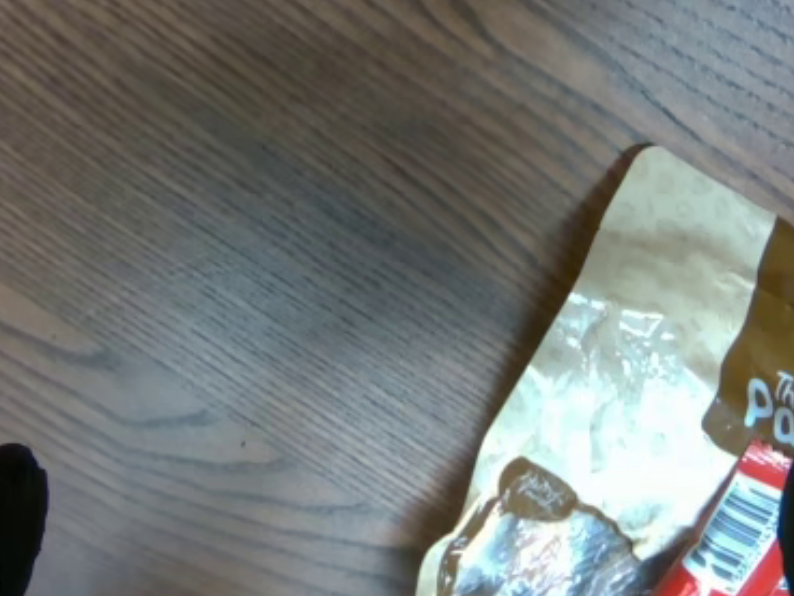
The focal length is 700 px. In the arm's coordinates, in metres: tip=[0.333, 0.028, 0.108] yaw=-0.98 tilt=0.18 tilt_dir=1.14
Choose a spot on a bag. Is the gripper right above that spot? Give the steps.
Bag: at (724, 388)
Where the gripper would land: (438, 236)
Gap right in the picture ≈ 0.080 m
Gap up in the picture ≈ -0.034 m
Picture right, in the arm's axes = (cos(yaw), sin(yaw)) = (cos(-0.98), sin(-0.98)) = (0.557, -0.830)
Picture up, in the arm's axes = (-sin(yaw), cos(yaw)) = (0.830, 0.557)
Move = gap right × picture right + gap up × picture up = 0.080 × (0.557, -0.830) + (-0.034) × (0.830, 0.557) = (0.016, -0.085) m
Goal = tip + move = (0.333, 0.028) + (0.016, -0.085) = (0.349, -0.057) m
Length of the move = √(0.016² + (-0.085)²) = 0.086 m
Lined up (within 0.02 m)? 0.086 ≥ 0.02, so no
